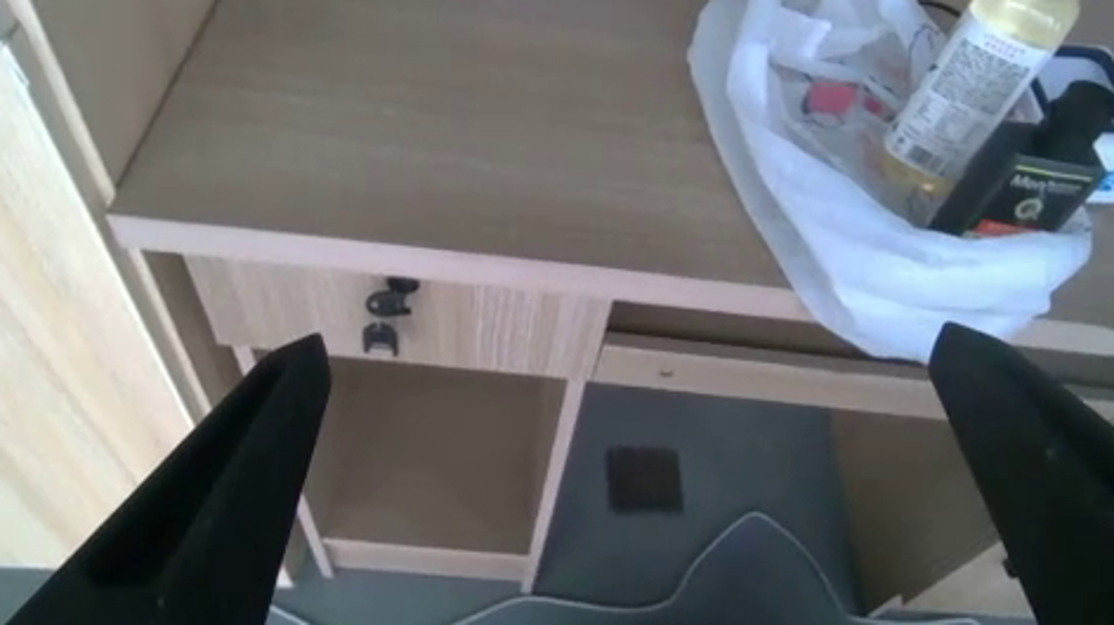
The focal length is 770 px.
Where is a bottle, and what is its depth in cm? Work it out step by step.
Pixel: (1018, 20)
Opposite edges: (951, 36), (1029, 85)
Size in pixels = sqrt((1029 - 951)**2 + (85 - 36)**2) = 92 px
Real size ~ 6.1 cm
Depth = focal length * real size / size in pixels = 770 * 6.1 / 92 = 51.1 cm
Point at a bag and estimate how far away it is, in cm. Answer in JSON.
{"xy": [808, 57], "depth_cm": 63.2}
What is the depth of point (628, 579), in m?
1.126
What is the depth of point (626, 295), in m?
0.507
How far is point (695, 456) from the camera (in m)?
1.246
